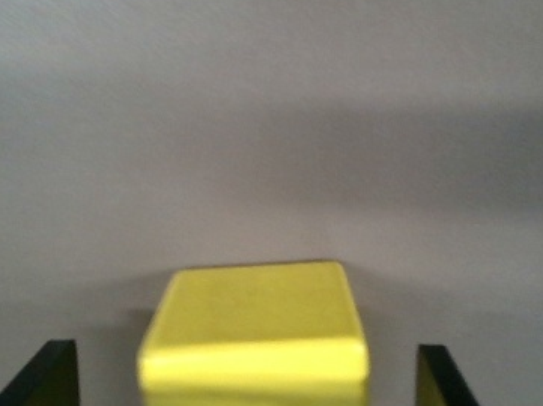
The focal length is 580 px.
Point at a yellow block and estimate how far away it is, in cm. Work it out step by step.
Position in the image: (253, 357)
Edge pixels: (141, 390), (369, 383)
Size in pixels = sqrt((369 - 141)^2 + (390 - 383)^2) = 228 px
Real size ≈ 5.0 cm
Distance = focal length * real size / size in pixels = 580 * 5.0 / 228 = 12.7 cm
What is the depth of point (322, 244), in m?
0.17
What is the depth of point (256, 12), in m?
0.16
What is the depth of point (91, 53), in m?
0.16
